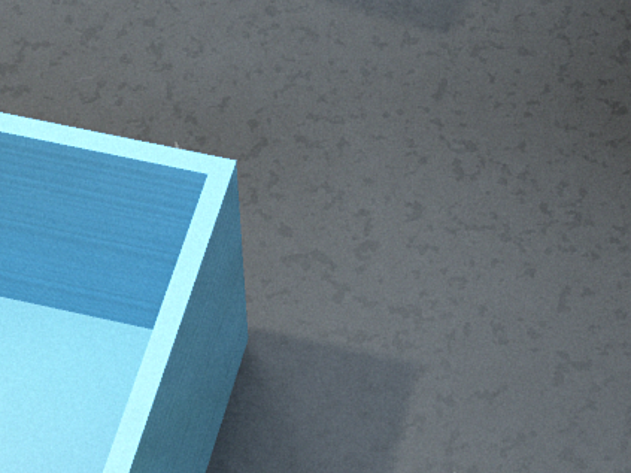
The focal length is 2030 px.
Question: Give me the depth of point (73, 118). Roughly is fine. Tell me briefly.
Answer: In this image, the depth of point (73, 118) is roughly 0.54 metres.

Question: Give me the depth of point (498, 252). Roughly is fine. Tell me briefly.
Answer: In this image, the depth of point (498, 252) is roughly 0.52 metres.

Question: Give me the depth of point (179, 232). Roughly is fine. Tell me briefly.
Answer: In this image, the depth of point (179, 232) is roughly 0.46 metres.

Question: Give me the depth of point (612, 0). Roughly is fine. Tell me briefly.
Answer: In this image, the depth of point (612, 0) is roughly 0.56 metres.

